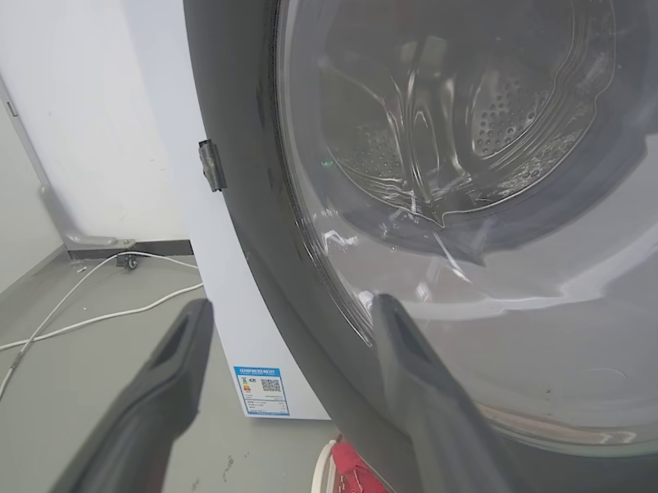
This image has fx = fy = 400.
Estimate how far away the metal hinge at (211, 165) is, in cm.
36.9
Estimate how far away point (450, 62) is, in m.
0.37
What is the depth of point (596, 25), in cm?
32.8
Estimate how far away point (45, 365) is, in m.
0.86
